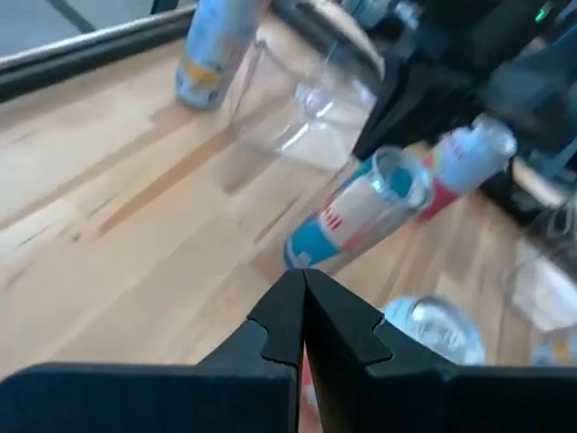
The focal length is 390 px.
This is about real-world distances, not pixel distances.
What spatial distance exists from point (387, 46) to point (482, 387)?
29.4cm

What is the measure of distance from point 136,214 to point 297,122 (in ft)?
0.793

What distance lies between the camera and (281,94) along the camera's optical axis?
19.39 inches

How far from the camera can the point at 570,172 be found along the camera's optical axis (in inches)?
68.65

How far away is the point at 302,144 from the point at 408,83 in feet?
0.648

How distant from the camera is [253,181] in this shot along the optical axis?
1.277ft

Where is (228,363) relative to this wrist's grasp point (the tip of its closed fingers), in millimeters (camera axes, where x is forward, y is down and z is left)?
(-54, 1, 14)

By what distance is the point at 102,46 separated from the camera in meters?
0.376

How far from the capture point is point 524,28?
9.39 inches

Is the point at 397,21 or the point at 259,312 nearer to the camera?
the point at 259,312

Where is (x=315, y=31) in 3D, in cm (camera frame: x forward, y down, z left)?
(59.7, -28.2, -4.0)

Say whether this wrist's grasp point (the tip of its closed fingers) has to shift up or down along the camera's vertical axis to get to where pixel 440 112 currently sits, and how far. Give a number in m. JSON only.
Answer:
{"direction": "up", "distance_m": 0.090}

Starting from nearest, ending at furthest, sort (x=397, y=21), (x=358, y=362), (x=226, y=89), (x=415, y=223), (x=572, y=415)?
(x=572, y=415), (x=358, y=362), (x=397, y=21), (x=226, y=89), (x=415, y=223)

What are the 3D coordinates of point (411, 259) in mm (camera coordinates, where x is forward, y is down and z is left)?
(440, 48, -137)

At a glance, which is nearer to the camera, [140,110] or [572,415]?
[572,415]

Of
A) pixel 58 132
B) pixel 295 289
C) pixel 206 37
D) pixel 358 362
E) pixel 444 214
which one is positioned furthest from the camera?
pixel 444 214

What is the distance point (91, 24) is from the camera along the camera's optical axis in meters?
1.616

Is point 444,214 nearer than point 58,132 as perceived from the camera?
No

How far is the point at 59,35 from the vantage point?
1498mm

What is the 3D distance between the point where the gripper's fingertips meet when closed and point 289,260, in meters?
0.229

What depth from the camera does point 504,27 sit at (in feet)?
0.775

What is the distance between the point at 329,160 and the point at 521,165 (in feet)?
1.347

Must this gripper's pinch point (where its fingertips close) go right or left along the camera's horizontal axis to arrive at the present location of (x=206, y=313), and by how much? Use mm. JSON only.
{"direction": "left", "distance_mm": 68}

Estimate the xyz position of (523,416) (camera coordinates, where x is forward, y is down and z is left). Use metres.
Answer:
(0.037, 0.019, -0.022)

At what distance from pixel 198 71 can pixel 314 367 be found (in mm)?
342

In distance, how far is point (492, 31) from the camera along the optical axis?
0.237 meters

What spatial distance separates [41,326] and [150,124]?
0.205 meters
